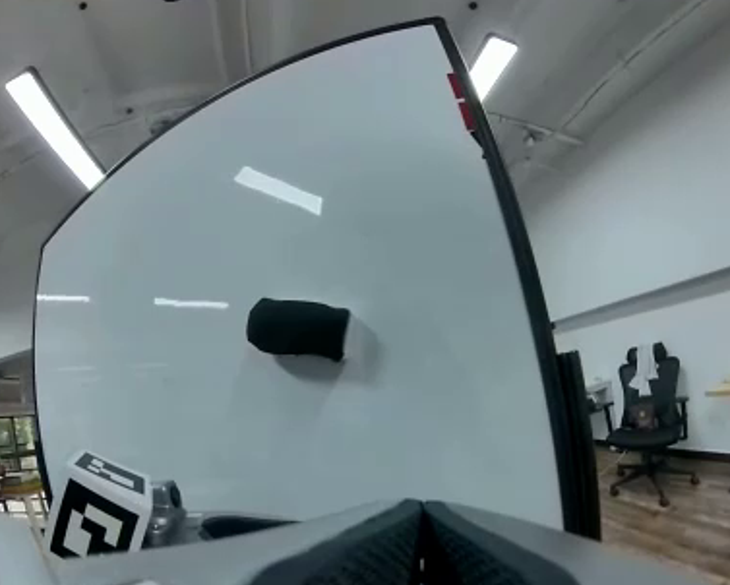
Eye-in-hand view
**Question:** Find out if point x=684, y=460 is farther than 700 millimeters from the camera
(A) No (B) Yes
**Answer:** B

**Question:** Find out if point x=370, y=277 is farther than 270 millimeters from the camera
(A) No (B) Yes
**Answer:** B

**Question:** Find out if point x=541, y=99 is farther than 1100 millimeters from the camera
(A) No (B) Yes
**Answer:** B

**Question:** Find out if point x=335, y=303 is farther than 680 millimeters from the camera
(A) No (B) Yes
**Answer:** A

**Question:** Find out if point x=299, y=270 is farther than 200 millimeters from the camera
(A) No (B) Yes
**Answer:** B

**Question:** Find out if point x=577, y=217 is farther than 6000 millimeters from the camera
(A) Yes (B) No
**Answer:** B

